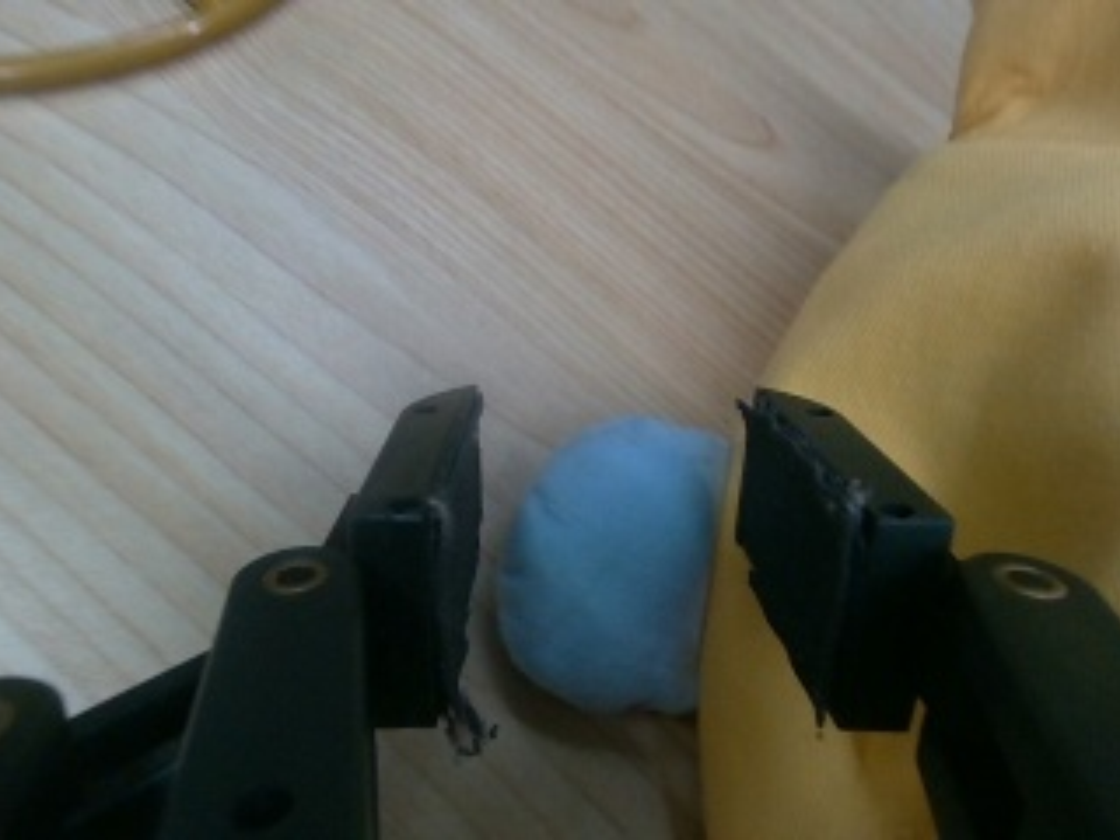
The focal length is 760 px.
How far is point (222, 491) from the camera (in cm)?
11.4
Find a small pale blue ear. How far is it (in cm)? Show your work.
Position in the image: (603, 575)
Edge pixels: (587, 710), (625, 422)
Apparent size = √((625 - 587)² + (710 - 422)²) = 290 px
Physical size ≈ 4.2 cm
Distance from the camera = focal length × physical size / apparent size = 760 × 4.2 / 290 = 11.0 cm
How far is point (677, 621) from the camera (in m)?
0.10
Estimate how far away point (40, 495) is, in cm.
10.7
